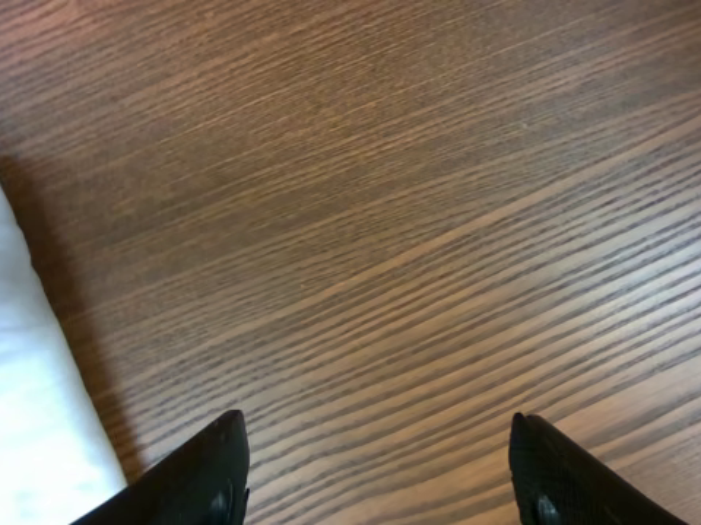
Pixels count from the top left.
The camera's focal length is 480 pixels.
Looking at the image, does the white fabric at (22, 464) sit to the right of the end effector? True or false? false
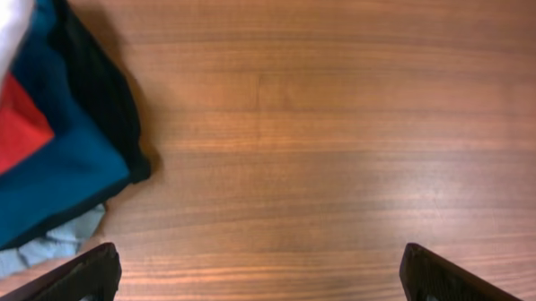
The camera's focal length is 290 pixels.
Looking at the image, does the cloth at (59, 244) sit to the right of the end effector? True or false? false
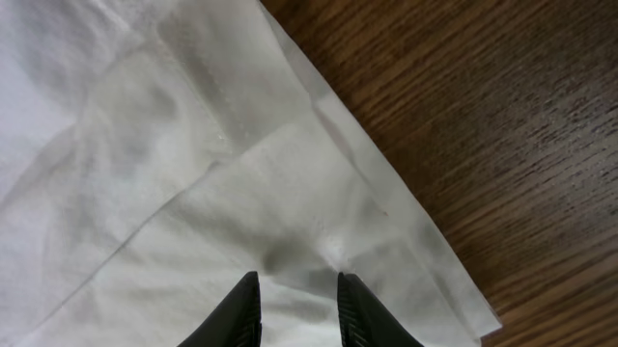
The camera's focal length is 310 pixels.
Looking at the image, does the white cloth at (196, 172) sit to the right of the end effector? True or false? false
